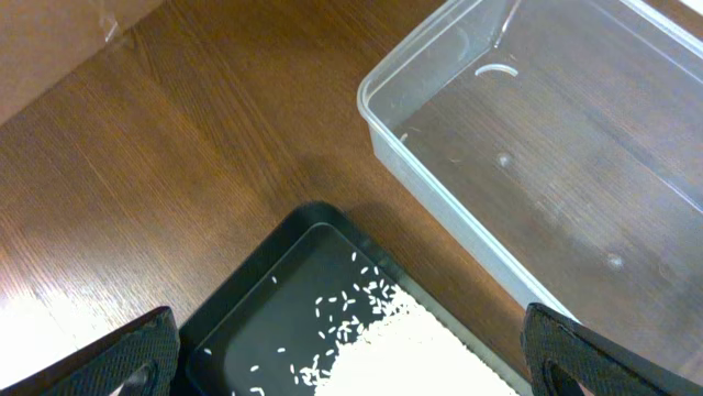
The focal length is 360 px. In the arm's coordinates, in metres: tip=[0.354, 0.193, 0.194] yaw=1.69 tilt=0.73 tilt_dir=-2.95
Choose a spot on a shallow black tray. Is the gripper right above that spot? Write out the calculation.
Shallow black tray: at (255, 318)
Going straight down, the gripper lands at: (365, 306)
Offset right in the picture ≈ -0.089 m
Offset up in the picture ≈ -0.011 m
Picture right, in the arm's axes = (cos(yaw), sin(yaw)) = (cos(1.69), sin(1.69)) = (-0.119, 0.993)
Picture up, in the arm's axes = (-sin(yaw), cos(yaw)) = (-0.993, -0.119)
Move = offset right × picture right + offset up × picture up = -0.089 × (-0.119, 0.993) + (-0.011) × (-0.993, -0.119) = (0.022, -0.087) m
Target = tip + move = (0.354, 0.193) + (0.022, -0.087) = (0.376, 0.106) m
Distance to move = √(0.022² + (-0.087)²) = 0.090 m
Lined up (within 0.02 m)? 0.090 ≥ 0.02, so no
